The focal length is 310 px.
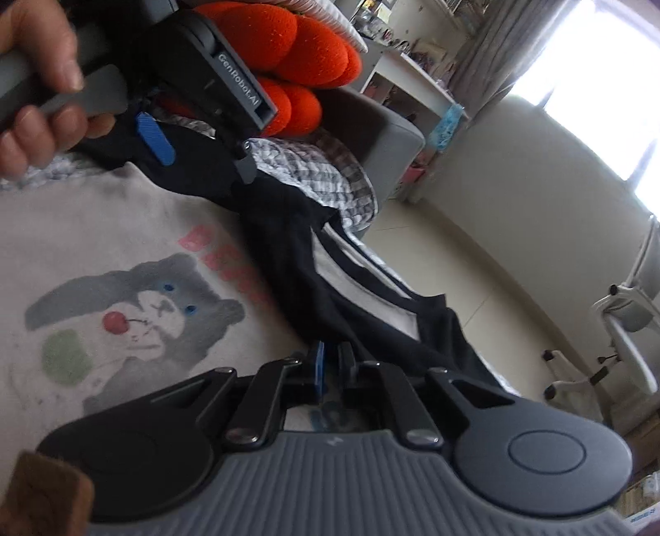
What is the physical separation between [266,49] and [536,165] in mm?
1804

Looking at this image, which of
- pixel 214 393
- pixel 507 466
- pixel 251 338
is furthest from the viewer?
pixel 251 338

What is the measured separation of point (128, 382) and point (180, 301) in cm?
6.2

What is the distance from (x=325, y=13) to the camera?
0.437m

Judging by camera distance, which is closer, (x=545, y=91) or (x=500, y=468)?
(x=500, y=468)

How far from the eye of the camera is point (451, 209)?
1919 mm

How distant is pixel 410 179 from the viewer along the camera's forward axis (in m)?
1.858

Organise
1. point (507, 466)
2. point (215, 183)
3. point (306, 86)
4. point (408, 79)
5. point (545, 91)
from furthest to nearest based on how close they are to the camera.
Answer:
point (545, 91), point (408, 79), point (306, 86), point (215, 183), point (507, 466)

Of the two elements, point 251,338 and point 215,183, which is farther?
point 215,183

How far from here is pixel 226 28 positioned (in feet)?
1.091

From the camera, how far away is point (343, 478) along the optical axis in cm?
4.5

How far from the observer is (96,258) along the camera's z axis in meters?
0.152

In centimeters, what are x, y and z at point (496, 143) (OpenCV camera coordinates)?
(105.2, -83.0, 162.6)

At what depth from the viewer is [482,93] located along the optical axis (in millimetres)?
1499

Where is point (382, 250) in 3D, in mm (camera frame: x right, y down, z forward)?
(224, -104, 1333)

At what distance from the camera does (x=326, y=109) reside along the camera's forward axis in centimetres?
58.9

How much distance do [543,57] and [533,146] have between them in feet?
2.153

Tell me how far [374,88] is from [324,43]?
4.053 ft

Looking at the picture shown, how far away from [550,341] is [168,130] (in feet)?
6.992

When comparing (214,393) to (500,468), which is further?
(214,393)

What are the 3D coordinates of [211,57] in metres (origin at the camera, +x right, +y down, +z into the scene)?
(-0.056, -0.100, 0.108)

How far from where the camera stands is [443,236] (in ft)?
6.173

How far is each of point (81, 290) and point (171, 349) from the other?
67mm
